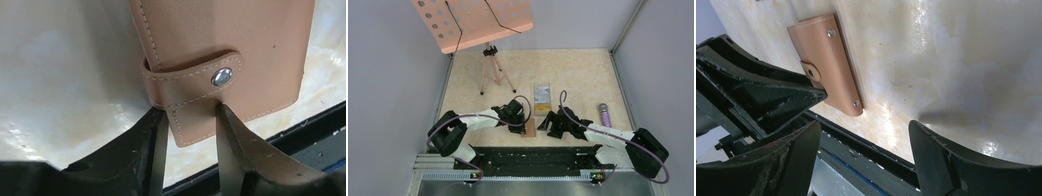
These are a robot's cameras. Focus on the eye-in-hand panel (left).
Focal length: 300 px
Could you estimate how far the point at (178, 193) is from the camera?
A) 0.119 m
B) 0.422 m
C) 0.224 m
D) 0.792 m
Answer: C
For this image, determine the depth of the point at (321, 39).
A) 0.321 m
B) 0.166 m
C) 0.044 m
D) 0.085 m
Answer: B
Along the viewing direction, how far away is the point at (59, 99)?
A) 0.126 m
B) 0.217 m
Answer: A
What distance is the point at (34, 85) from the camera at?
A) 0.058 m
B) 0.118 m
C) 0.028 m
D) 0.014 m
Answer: B
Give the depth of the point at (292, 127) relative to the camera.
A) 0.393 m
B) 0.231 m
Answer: B
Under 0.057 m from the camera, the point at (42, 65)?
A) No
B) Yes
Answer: A
